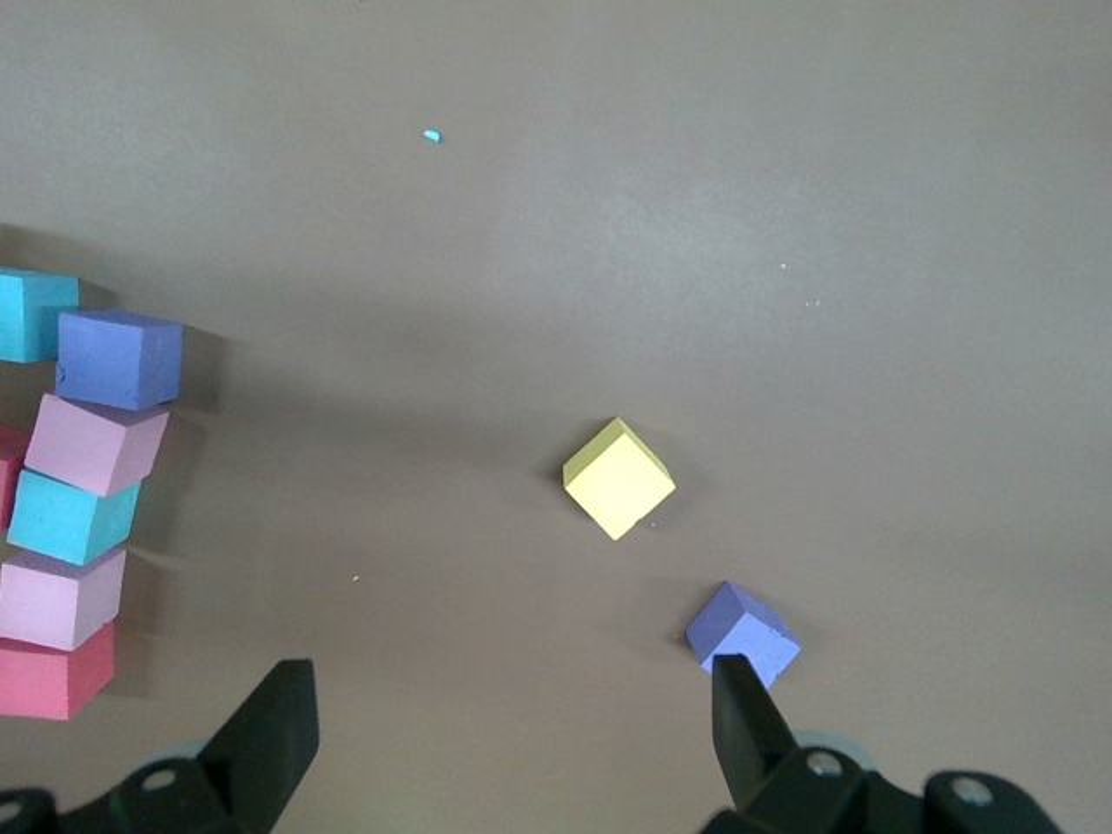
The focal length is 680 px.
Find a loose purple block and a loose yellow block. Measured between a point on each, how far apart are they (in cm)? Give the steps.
Loose purple block: at (742, 629), depth ≈ 53.1 cm
Loose yellow block: at (617, 478), depth ≈ 50.2 cm
Difference in the image plane ≈ 15.9 cm
Depth difference = 53.1 − 50.2 = 2.9 cm
Distance = √(difference in the image plane² + depth difference²) = √(15.9² + 2.9²) = 16.2 cm
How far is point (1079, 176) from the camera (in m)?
0.518
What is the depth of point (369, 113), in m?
0.501
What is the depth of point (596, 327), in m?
0.538
